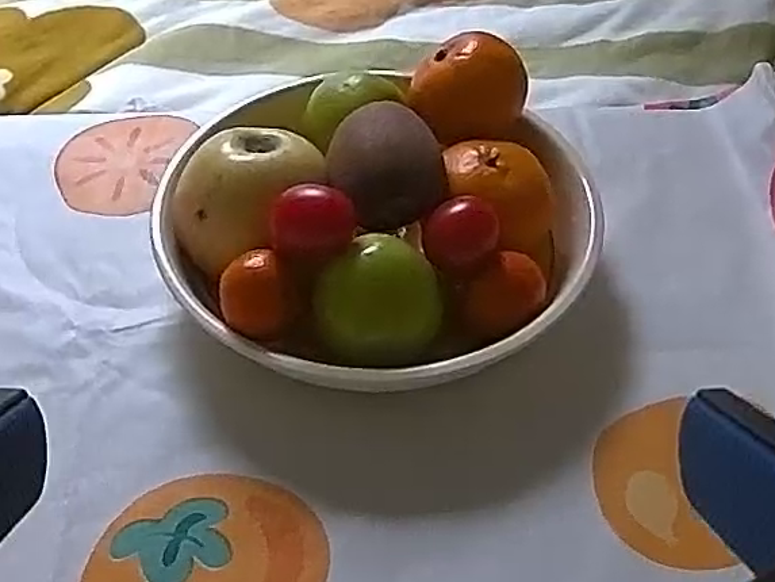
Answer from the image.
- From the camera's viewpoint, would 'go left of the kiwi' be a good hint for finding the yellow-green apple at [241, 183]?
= yes
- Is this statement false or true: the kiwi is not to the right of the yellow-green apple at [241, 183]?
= false
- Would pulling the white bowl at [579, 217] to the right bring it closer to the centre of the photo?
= no
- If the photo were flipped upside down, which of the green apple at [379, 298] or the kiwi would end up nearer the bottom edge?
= the kiwi
